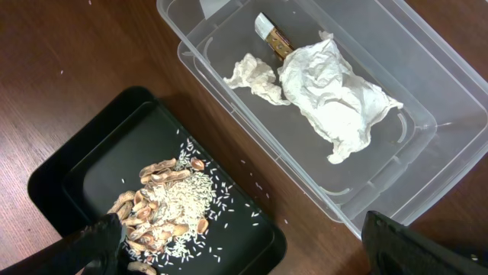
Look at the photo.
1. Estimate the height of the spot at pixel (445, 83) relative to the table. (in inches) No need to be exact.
3 inches
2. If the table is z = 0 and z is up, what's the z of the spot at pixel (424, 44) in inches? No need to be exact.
3 inches
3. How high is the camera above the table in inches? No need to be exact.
13 inches
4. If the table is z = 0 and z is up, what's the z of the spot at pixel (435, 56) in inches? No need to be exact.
3 inches
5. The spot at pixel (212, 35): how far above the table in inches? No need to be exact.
0 inches
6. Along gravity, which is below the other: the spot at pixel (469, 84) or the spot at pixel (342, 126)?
The spot at pixel (342, 126)
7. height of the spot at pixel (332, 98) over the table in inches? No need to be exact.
2 inches
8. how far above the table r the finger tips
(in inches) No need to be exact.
9 inches
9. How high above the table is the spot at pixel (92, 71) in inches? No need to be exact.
0 inches
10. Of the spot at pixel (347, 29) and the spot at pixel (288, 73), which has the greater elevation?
The spot at pixel (288, 73)
